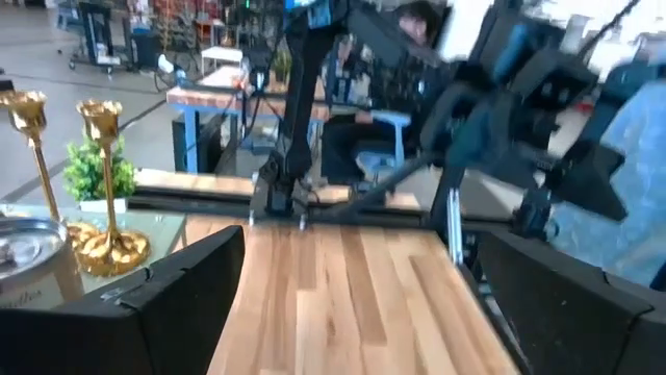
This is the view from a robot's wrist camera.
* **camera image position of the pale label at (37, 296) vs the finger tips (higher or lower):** lower
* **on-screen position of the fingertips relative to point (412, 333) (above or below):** above
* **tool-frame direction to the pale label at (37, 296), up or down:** down
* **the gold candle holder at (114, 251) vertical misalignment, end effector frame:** down by 12.7 cm
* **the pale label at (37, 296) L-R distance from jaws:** left by 20.6 cm
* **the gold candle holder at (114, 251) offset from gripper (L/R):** left by 24.5 cm
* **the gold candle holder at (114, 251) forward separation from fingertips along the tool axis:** 21.4 cm
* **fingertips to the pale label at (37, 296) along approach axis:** 8.5 cm
